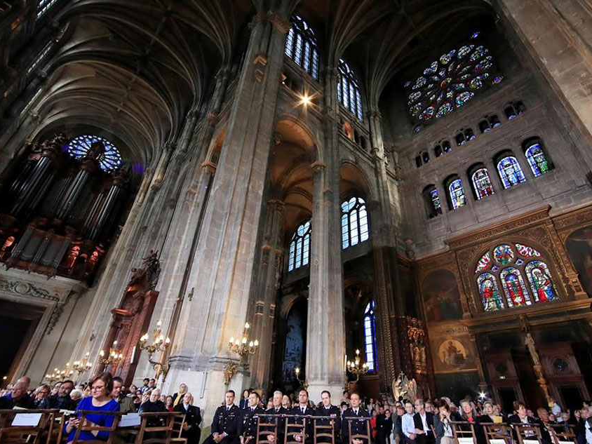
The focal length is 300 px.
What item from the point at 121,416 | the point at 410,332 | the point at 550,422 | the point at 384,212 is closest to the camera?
the point at 121,416

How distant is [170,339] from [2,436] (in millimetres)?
6124

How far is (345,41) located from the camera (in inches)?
710

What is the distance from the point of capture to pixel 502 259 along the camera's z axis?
39.9 feet

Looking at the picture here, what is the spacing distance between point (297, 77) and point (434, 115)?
944 cm

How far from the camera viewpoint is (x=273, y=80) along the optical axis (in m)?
12.0

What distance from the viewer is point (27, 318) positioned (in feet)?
57.9

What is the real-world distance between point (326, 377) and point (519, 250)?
9.54 meters

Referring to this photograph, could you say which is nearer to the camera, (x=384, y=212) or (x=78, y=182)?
(x=384, y=212)

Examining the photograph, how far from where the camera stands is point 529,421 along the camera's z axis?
6.01 meters

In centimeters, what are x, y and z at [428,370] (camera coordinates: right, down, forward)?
(551, 612, 1208)

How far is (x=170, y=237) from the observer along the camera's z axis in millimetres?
13231

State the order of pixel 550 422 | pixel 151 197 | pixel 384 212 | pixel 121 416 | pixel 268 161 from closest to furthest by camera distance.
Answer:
1. pixel 121 416
2. pixel 550 422
3. pixel 268 161
4. pixel 384 212
5. pixel 151 197

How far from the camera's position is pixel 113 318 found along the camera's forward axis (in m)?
13.6

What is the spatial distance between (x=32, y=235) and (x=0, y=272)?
235 cm

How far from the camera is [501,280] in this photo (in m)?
11.9

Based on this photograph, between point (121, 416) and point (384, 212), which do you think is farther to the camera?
point (384, 212)

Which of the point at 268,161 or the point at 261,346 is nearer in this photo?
the point at 268,161

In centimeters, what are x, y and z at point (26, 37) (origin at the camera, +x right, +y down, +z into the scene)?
(-851, -583, 977)

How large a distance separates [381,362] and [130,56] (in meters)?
23.0

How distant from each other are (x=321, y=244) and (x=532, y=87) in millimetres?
13397

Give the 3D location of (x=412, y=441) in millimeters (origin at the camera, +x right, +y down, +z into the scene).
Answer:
(1971, 3696, 4925)

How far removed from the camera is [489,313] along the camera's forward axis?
1153cm
